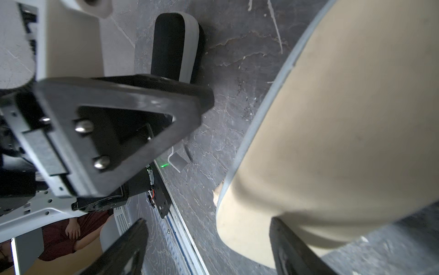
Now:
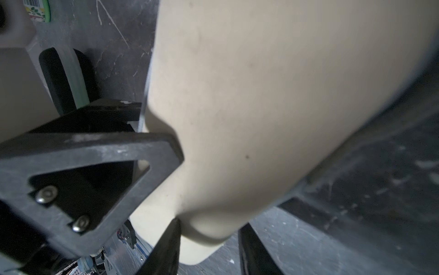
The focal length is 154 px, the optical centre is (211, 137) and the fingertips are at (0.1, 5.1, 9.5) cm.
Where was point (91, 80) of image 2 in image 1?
[197, 58]
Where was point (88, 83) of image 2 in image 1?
[195, 60]
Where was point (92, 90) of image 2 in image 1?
[195, 68]
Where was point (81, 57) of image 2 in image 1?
[200, 32]
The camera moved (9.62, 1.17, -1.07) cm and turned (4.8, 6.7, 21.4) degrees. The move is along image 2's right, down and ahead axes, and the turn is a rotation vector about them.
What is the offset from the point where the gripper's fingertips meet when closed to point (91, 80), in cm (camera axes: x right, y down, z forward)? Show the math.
Same point in image 1: (197, 58)
Lens distortion: small
Without the rotation = (197, 58) rotated by (-4.8, -6.7, -21.4) degrees = (154, 85)
Disparity in x = 154 − 91 = 63 px
Pixels from centre = 154 − 211 = -57 px
Depth = (focal length × move right − pixels from centre × move ahead) ÷ disparity = (154 × 9.62 − (-57) × (-1.07)) ÷ 63 = (1481.48 − 60.99) ÷ 63 = 1420.49 ÷ 63 = 22.5 cm
Right of the camera ≈ -17.6 cm
Down from the camera ≈ -7.8 cm
Offset = (right, down, depth) − fingertips = (-17.6, -7.8, 22.5) − (0.1, 5.1, 9.5) = (-17.7, -12.9, 13.0) cm
If I closed now, would that point be between the fingertips? no
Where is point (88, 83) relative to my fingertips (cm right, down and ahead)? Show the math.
Same point in image 1: (195, 60)
Lens distortion: small
Without the rotation = (195, 60) rotated by (-4.8, -6.7, -21.4) degrees = (153, 87)
Disparity in x = 153 − 88 = 65 px
Pixels from centre = 153 − 211 = -58 px
Depth = (focal length × move right − pixels from centre × move ahead) ÷ disparity = (154 × 9.62 − (-58) × (-1.07)) ÷ 65 = (1481.48 − 62.06) ÷ 65 = 1419.42 ÷ 65 = 21.8 cm
Right of the camera ≈ -17.5 cm
Down from the camera ≈ -7.2 cm
Offset = (right, down, depth) − fingertips = (-17.5, -7.2, 21.8) − (0.1, 5.1, 9.5) = (-17.6, -12.3, 12.3) cm
If I closed now, would that point be between the fingertips? no
